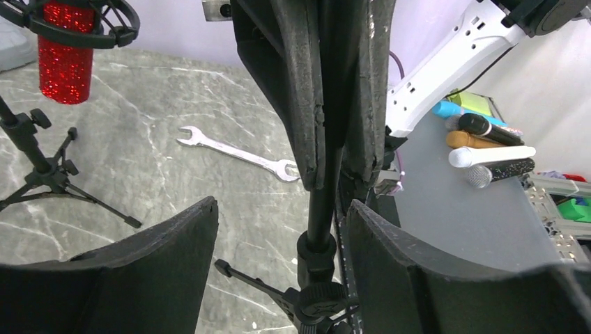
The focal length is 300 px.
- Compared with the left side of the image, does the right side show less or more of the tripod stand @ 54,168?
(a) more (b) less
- b
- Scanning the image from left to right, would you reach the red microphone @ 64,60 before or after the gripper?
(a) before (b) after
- a
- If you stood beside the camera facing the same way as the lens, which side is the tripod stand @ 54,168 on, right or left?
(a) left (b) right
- a
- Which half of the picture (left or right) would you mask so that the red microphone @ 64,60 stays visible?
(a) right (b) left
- a
